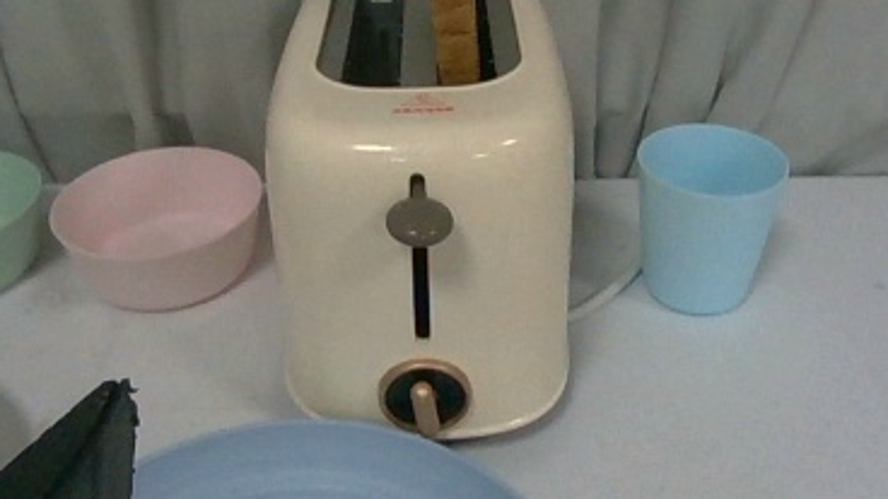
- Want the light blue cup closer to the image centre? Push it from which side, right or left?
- right
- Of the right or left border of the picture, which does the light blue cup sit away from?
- left
